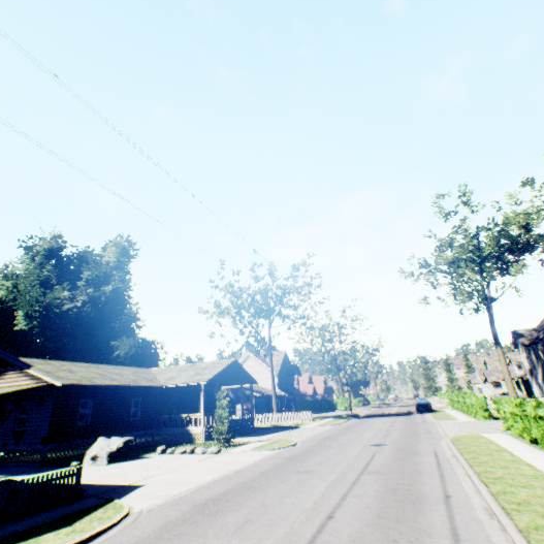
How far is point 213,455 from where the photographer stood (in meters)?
19.7

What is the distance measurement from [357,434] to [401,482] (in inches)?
602

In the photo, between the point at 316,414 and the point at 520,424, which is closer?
the point at 520,424

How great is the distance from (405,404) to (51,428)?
74346 mm

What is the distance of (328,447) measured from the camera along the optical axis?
20.0 meters

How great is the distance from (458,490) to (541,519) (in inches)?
119

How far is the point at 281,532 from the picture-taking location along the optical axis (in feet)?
25.7

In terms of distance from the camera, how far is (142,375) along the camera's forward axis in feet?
103

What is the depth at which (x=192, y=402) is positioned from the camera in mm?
35033

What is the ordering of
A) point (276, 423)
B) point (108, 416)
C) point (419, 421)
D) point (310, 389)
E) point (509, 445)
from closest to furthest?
point (509, 445) → point (108, 416) → point (419, 421) → point (276, 423) → point (310, 389)

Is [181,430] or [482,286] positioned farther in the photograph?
[482,286]

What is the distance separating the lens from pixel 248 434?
31.4 meters

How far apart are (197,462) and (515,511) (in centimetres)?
1399

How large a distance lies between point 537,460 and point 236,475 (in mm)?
11166

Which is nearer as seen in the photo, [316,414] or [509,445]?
[509,445]

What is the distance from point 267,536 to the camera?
764 centimetres

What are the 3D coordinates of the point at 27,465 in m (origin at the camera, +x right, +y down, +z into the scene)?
(-15.06, 11.79, 20.35)

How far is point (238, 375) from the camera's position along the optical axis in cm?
3515

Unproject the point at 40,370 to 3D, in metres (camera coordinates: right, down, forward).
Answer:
(-15.83, 6.66, 22.24)

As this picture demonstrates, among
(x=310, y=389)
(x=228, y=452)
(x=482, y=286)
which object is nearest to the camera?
(x=228, y=452)

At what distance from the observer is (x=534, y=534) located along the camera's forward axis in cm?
685

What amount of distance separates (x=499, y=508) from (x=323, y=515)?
4.03 meters

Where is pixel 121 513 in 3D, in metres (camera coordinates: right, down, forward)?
(-4.24, 6.70, 9.49)
